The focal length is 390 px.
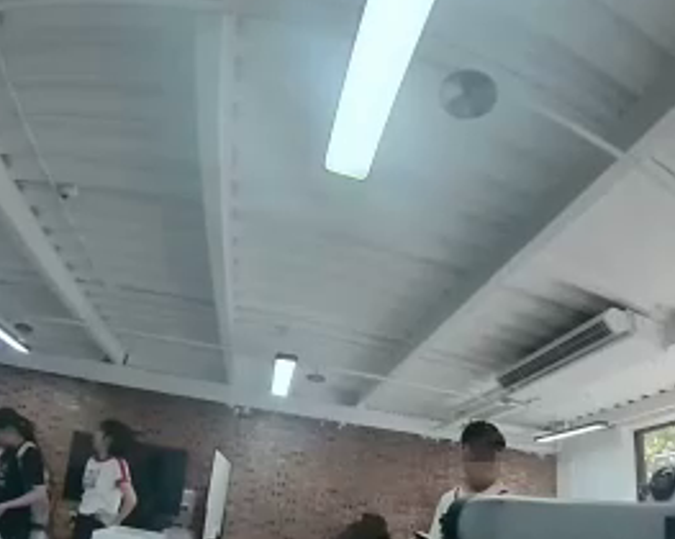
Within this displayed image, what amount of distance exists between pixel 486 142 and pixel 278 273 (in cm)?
181.6

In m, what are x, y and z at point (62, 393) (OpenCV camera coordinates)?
(-3.760, 1.412, 4.569)

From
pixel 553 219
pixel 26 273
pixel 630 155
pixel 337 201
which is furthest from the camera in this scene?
pixel 26 273

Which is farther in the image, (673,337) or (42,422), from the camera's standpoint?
(42,422)

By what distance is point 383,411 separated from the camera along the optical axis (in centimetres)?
532.7

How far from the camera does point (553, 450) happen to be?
4934 mm

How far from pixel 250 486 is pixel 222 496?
599mm

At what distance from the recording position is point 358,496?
455.2cm

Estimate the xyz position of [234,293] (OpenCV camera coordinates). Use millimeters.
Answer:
(-898, 190, 3445)

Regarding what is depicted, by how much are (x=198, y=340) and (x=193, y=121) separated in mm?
2856

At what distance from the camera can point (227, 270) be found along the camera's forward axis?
9.339 feet

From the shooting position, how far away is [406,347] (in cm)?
373.6

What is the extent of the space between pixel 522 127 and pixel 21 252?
12.712 ft

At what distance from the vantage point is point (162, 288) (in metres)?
3.522

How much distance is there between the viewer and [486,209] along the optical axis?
2340mm

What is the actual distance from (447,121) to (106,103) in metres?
1.737

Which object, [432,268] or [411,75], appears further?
[432,268]

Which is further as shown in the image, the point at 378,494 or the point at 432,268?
the point at 378,494

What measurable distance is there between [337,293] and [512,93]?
6.944ft

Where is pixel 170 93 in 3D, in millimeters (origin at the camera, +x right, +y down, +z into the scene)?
(-825, -919, 1980)

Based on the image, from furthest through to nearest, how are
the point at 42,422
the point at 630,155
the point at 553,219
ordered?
the point at 42,422 → the point at 553,219 → the point at 630,155

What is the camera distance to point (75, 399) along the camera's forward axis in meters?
4.572

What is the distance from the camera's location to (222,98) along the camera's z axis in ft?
5.748
